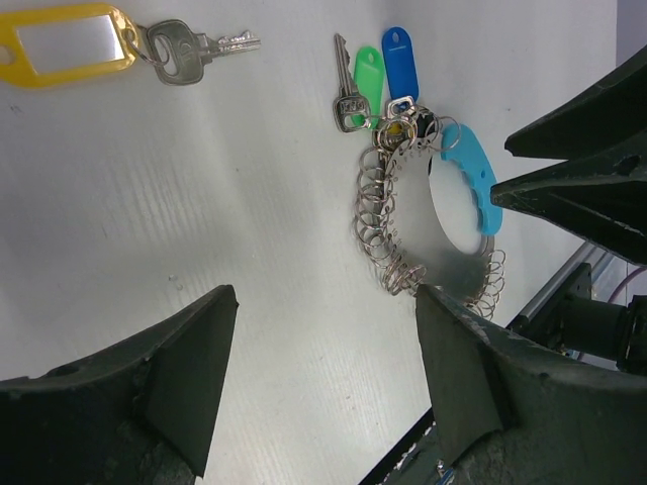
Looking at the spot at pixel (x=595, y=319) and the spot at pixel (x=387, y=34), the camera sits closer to the spot at pixel (x=387, y=34).
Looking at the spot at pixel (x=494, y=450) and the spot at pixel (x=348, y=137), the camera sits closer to the spot at pixel (x=494, y=450).
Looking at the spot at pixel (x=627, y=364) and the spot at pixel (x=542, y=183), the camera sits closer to the spot at pixel (x=542, y=183).
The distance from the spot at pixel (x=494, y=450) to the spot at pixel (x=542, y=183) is 14.6 cm.
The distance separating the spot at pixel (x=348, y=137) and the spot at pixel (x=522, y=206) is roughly 10.2 cm.
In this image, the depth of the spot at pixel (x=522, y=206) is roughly 20.7 cm.
